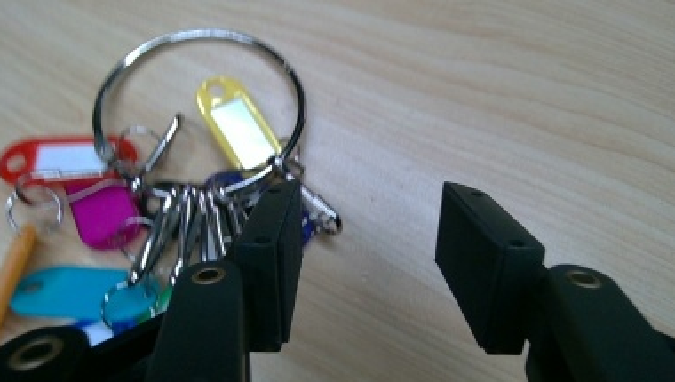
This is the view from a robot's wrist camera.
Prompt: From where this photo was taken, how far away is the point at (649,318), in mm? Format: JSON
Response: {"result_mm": 149}

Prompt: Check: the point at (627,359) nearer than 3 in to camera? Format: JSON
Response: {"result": true}

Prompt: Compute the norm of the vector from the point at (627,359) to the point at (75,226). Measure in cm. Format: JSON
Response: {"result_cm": 16.9}

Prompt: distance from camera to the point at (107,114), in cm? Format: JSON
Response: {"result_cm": 16.4}

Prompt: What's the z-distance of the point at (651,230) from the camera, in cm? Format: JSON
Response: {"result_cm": 16.2}

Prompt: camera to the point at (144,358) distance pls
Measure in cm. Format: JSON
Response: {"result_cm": 6.6}

